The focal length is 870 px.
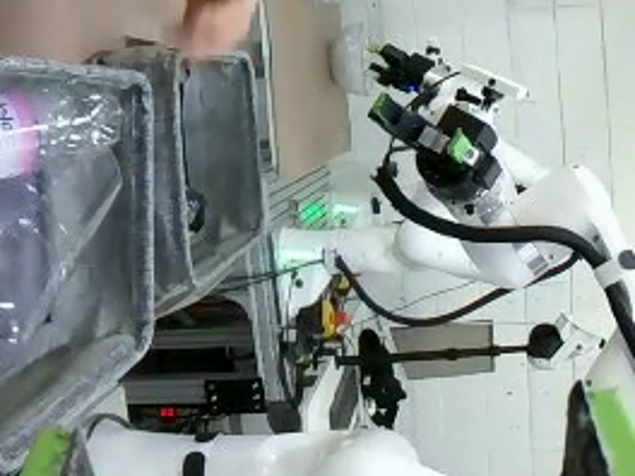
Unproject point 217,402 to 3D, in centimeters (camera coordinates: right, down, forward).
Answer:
(-24.8, 41.3, 213.6)

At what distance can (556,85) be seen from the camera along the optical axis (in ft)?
11.347

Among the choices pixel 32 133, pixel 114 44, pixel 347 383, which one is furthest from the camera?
pixel 347 383

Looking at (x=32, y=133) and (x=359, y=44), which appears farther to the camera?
(x=359, y=44)

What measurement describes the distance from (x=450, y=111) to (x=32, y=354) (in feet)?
1.729

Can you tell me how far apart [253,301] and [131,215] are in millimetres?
1351

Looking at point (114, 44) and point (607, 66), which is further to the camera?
point (607, 66)

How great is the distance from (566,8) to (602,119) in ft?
1.577

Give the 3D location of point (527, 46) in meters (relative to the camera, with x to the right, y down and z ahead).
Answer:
(0.871, -0.784, 3.452)

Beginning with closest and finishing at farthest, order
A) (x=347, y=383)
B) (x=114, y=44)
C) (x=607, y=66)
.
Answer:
1. (x=114, y=44)
2. (x=347, y=383)
3. (x=607, y=66)

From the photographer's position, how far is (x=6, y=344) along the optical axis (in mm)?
594

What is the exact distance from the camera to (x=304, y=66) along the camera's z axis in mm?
2214

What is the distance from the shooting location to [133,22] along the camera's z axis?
888 millimetres

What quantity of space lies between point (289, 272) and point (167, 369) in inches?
19.37

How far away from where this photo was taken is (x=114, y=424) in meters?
1.029

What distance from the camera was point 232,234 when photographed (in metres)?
1.031

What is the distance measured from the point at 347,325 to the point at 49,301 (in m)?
1.940

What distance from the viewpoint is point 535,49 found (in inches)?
135.74

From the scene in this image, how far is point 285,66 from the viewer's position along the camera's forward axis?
202.0 cm

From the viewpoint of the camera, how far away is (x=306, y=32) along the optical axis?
7.435 feet

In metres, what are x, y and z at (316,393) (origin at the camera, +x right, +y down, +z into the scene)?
(-0.003, 0.409, 2.263)

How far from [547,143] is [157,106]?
9.834 feet

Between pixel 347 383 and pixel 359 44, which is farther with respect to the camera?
pixel 359 44
